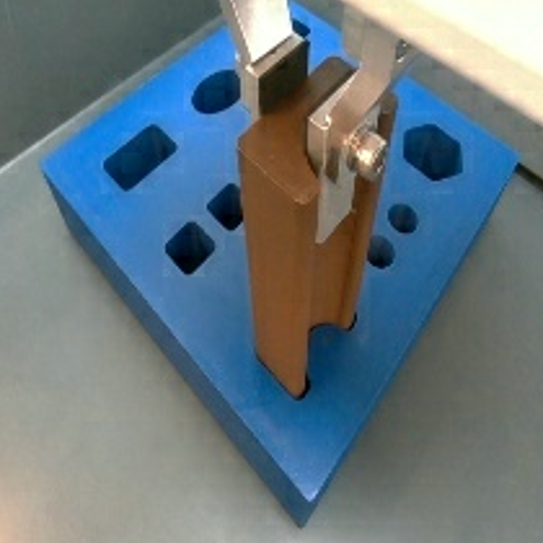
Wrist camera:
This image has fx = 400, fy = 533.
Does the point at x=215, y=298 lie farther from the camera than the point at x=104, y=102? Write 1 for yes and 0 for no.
0
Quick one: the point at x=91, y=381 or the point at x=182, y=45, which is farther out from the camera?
The point at x=182, y=45.
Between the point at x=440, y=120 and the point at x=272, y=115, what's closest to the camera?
The point at x=272, y=115.
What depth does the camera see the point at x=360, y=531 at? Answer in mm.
About 217 mm.
